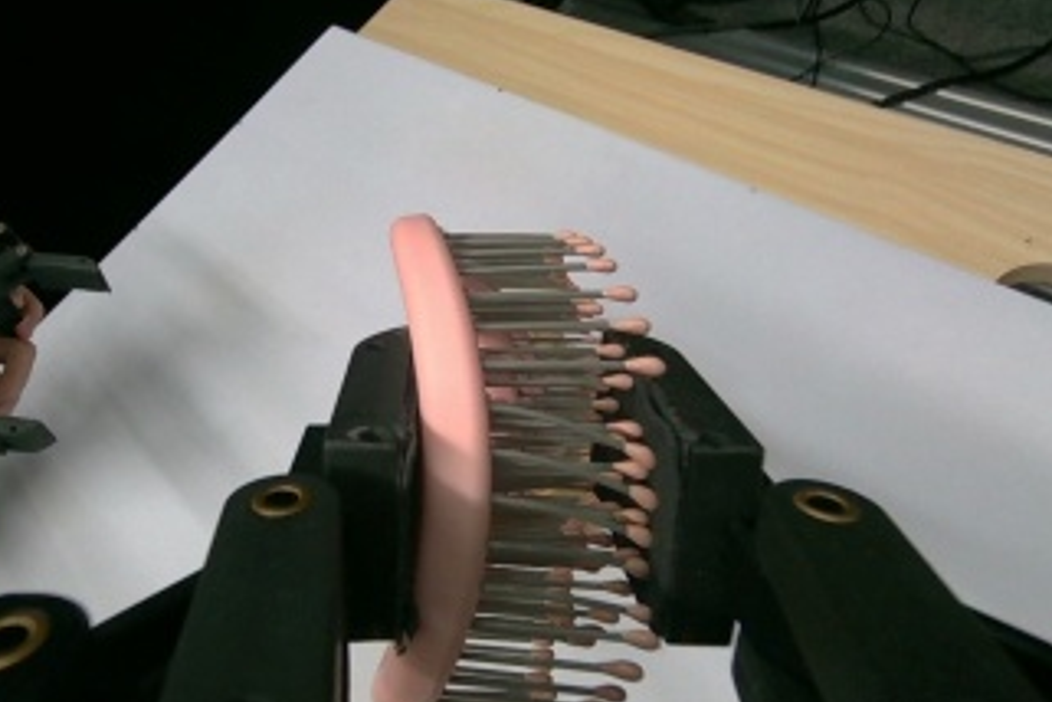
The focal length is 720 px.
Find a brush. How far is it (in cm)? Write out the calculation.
Pixel: (539, 503)
Edge pixels: (425, 467), (648, 475)
Size in pixels = sqrt((648 - 425)^2 + (475 - 467)^2) = 223 px
Real size: about 2.7 cm
Distance = focal length * real size / size in pixels = 720 * 2.7 / 223 = 8.7 cm
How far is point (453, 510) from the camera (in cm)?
7.9
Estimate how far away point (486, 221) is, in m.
0.46
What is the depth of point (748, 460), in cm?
7.5
